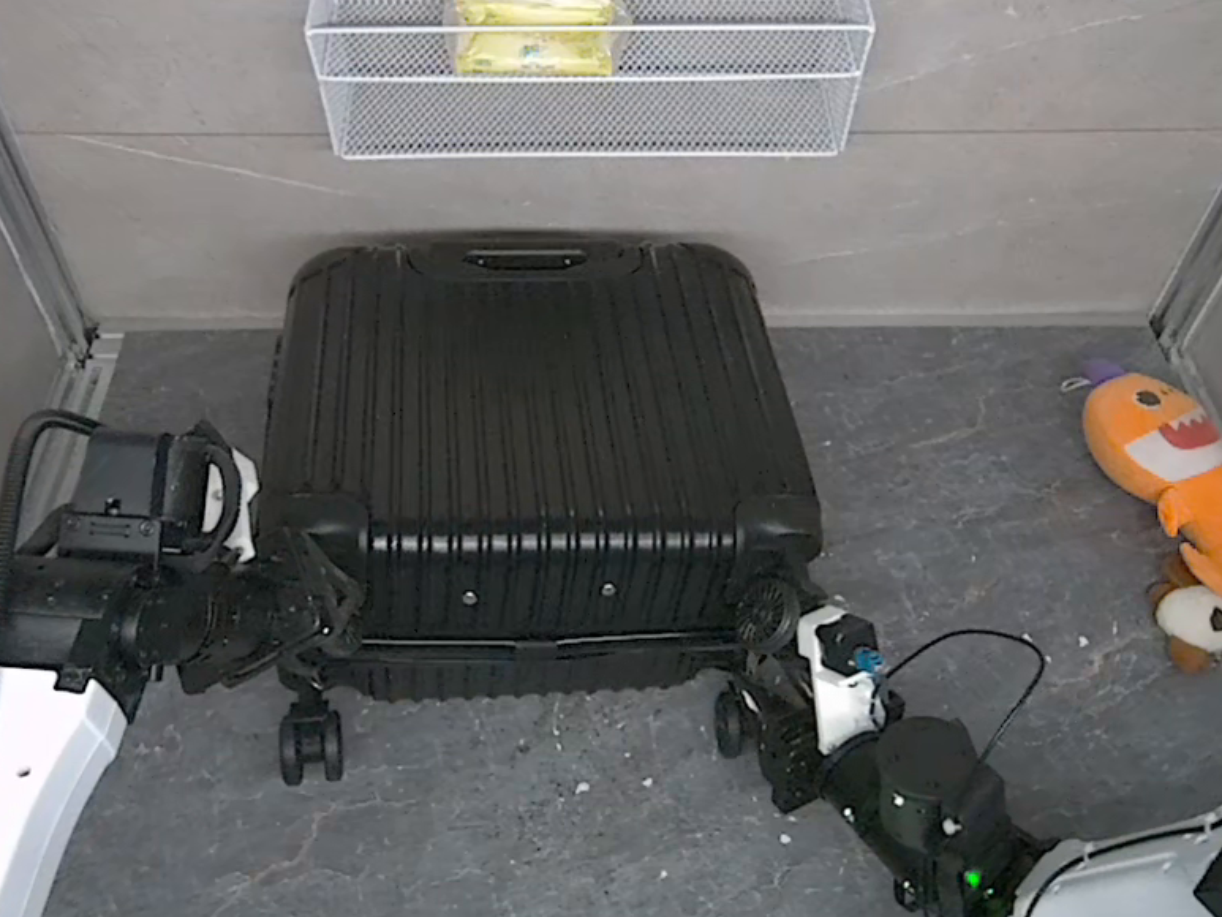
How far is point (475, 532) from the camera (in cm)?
76.4
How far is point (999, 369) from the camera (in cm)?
120.2
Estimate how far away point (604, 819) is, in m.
0.894
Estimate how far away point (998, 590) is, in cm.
103.2
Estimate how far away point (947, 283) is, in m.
1.237
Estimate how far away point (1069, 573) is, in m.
1.043
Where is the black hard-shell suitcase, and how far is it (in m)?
(527, 492), 0.786 m
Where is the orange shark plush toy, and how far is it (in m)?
(1156, 441), 1.033 m
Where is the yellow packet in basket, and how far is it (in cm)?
(514, 16), 89.5 cm
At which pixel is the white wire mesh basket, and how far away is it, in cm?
(479, 49), 88.2 cm
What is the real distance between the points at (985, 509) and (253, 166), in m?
0.772
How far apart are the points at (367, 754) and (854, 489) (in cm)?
51.0
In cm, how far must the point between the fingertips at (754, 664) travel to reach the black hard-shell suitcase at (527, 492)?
23.3
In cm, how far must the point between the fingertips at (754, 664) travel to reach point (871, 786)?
14.4
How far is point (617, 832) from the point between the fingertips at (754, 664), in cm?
16.9
